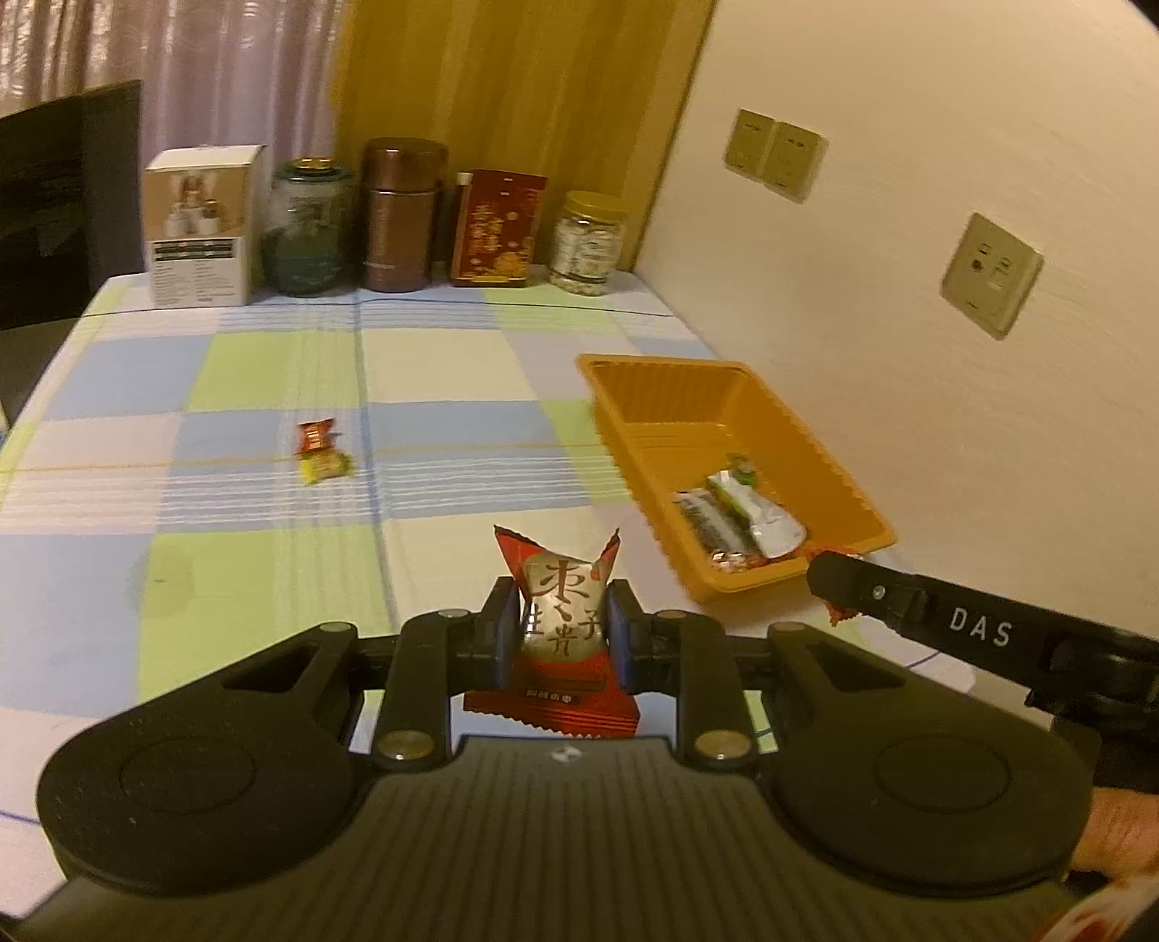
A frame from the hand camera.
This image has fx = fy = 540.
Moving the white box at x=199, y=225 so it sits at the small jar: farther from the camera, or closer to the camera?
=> Farther
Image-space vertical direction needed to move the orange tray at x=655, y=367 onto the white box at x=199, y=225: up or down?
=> Up
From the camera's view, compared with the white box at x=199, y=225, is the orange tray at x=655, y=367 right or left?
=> Right
